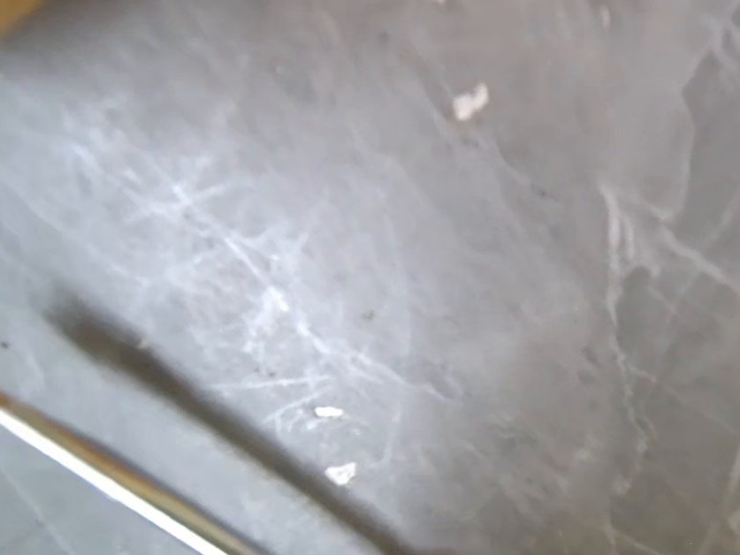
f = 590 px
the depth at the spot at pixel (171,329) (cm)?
9.3 centimeters
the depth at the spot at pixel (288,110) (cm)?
8.2 centimeters
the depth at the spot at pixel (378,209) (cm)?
8.2 centimeters
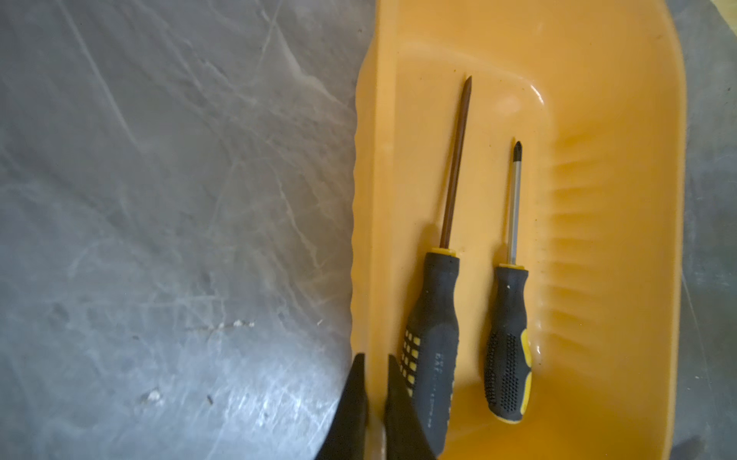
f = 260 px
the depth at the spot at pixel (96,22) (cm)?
10.3 centimeters
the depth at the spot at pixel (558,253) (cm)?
17.8 centimeters
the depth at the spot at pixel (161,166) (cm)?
11.2 centimeters
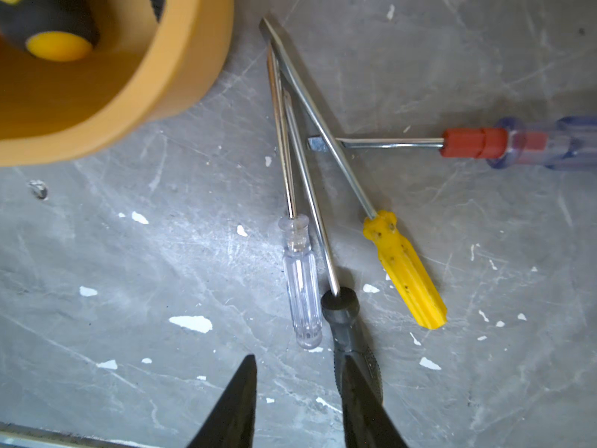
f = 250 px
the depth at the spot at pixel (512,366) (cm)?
17.4 centimeters
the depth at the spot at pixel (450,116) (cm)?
12.0 centimeters
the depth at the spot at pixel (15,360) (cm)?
16.2 centimeters
